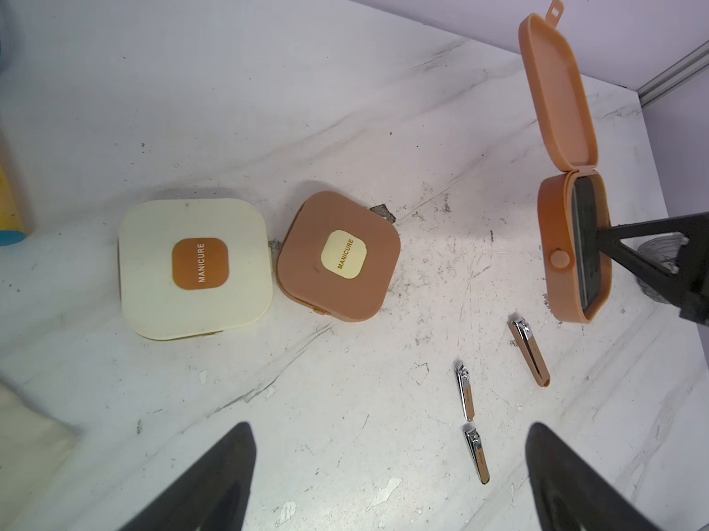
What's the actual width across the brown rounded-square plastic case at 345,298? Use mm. ~107 millimeters
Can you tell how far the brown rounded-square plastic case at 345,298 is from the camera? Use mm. ~289 millimeters
